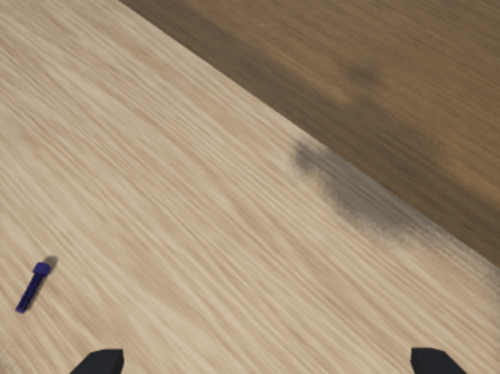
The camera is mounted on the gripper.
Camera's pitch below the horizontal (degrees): 52
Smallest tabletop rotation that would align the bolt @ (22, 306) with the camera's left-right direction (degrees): 80
